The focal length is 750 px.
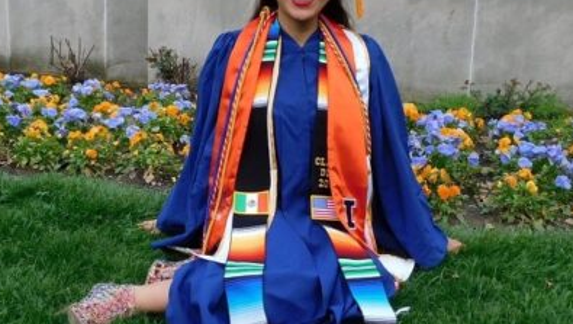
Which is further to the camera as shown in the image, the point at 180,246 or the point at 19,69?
the point at 19,69

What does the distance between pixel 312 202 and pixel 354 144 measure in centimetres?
27

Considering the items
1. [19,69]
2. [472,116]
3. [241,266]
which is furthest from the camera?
[19,69]

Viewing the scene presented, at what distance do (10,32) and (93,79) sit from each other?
1.38 meters

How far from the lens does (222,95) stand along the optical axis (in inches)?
113

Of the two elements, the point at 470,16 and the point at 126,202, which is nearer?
the point at 126,202

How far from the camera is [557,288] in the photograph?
9.94 feet

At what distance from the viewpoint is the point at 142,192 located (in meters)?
4.05

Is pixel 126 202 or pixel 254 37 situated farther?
pixel 126 202

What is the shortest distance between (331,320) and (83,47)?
504 centimetres

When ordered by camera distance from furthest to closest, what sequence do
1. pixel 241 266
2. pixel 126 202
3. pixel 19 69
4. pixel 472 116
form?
pixel 19 69 → pixel 472 116 → pixel 126 202 → pixel 241 266

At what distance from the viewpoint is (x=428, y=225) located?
3110 mm

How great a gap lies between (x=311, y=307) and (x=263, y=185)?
52 centimetres

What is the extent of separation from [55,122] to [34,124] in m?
0.18

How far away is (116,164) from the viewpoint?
453 cm

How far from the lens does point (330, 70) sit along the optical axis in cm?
285

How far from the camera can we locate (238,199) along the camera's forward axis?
287 cm

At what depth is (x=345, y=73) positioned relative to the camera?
286cm

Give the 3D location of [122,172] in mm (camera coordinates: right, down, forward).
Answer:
(-978, 60, 4489)

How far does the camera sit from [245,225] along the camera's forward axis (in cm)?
283

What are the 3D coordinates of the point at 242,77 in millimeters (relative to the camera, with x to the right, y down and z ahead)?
(-164, -318, 2826)

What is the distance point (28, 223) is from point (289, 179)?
142cm

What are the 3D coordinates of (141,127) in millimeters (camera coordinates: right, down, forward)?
(-941, -226, 4867)
